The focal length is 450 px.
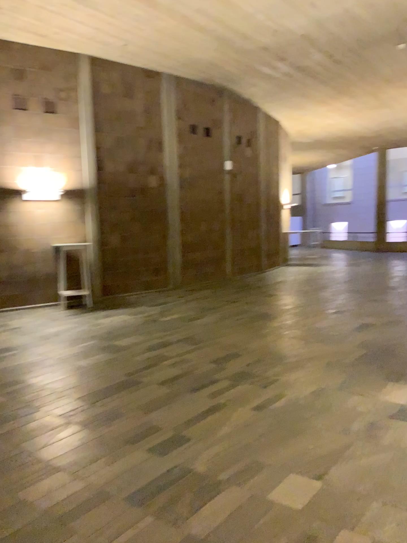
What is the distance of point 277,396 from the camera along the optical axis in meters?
3.68

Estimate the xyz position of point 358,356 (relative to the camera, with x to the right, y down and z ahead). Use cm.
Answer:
(159, 92, 460)

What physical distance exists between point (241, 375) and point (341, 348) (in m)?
1.35

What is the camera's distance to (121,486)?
8.13ft

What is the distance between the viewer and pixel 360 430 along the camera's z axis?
3.05 meters

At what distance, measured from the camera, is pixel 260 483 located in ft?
8.09

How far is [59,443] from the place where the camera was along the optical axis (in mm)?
2975

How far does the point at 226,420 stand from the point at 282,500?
100 centimetres

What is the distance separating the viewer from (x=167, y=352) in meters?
4.97

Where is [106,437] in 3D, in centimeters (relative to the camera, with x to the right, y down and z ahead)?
(-65, 116, 305)

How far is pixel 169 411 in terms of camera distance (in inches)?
136

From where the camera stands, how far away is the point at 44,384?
409cm

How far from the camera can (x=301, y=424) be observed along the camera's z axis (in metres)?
3.18

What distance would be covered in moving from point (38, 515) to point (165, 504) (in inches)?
24.8

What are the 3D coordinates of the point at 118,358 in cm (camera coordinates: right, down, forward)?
(-89, 99, 479)
